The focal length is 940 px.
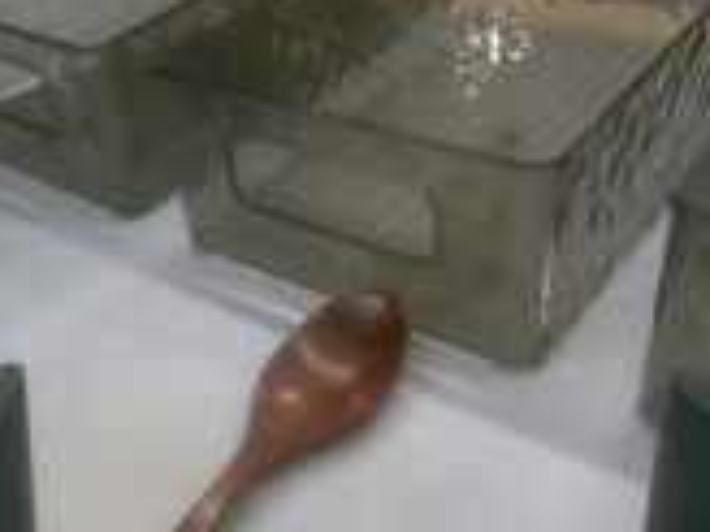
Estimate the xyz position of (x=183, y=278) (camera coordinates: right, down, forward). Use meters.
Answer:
(-0.067, 0.005, 0.360)

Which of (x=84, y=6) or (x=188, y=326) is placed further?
(x=84, y=6)

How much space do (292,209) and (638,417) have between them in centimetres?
13.2

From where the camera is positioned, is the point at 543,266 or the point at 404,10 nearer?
the point at 543,266

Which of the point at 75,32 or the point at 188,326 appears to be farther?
the point at 75,32

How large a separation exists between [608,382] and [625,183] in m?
0.065

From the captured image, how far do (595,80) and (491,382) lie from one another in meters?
0.213

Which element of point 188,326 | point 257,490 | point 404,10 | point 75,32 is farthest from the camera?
point 75,32

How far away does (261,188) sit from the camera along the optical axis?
33.0 centimetres

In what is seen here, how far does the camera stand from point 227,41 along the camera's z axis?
36.5 cm

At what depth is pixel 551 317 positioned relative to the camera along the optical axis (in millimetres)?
303

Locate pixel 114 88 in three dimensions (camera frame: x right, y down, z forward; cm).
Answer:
(-9.3, -6.8, 36.1)

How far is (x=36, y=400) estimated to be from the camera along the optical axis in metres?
0.310

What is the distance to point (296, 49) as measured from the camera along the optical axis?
40.4 centimetres

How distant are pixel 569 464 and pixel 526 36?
0.290 meters

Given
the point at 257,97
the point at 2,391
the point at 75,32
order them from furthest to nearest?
the point at 75,32 > the point at 257,97 > the point at 2,391

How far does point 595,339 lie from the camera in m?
0.321

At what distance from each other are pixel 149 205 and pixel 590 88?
21.1 centimetres

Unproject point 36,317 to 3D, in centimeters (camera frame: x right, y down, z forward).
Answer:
(-12.0, 2.0, 34.5)

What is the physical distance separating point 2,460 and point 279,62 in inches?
12.97

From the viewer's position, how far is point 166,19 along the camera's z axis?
37.2 centimetres

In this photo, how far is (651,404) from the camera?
0.946 ft

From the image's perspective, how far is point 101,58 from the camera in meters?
0.352
